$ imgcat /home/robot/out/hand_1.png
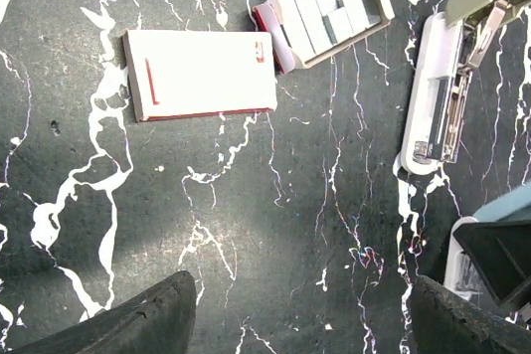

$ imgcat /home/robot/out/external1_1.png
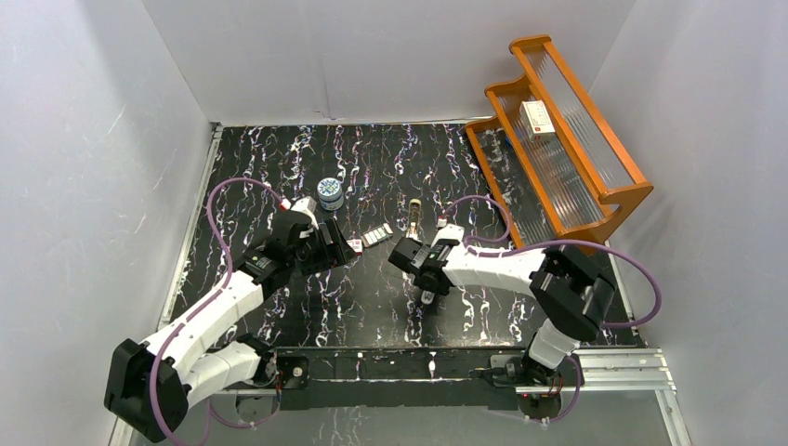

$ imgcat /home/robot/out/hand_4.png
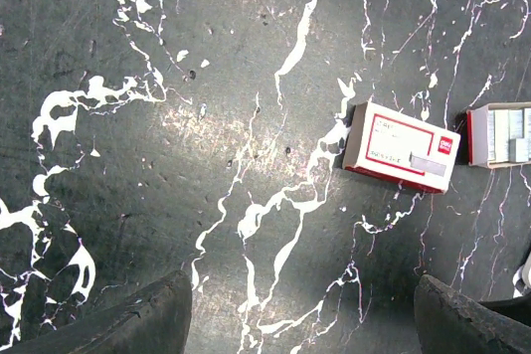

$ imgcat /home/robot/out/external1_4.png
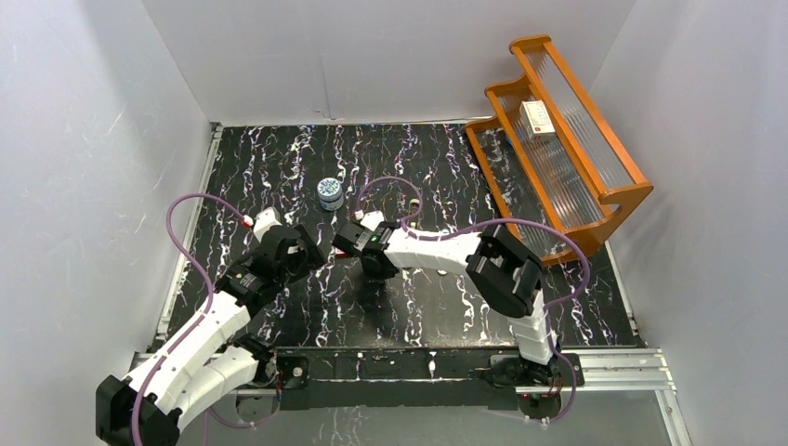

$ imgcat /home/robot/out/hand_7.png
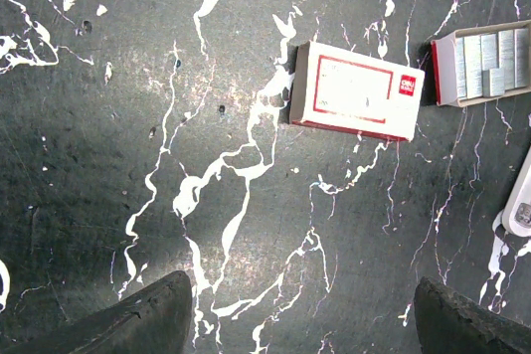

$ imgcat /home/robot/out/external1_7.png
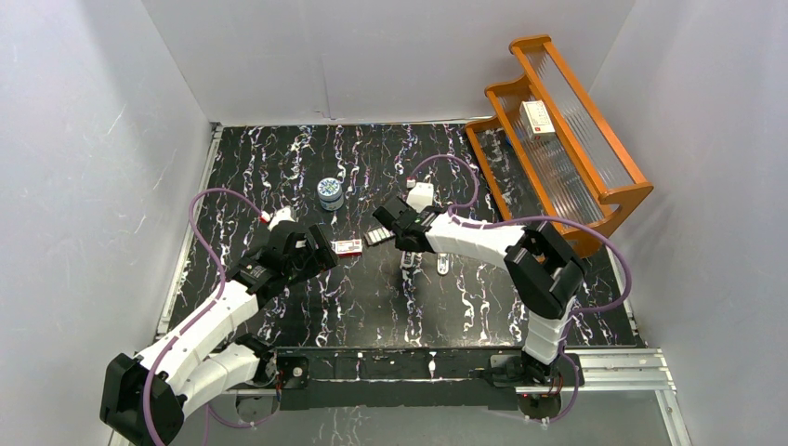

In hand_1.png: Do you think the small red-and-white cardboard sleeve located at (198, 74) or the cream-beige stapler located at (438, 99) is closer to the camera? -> The small red-and-white cardboard sleeve
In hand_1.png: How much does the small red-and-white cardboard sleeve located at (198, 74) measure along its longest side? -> 6.9 centimetres
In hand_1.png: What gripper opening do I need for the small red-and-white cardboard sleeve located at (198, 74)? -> 3.8 centimetres
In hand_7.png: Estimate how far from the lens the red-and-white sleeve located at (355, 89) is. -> 21.5 centimetres
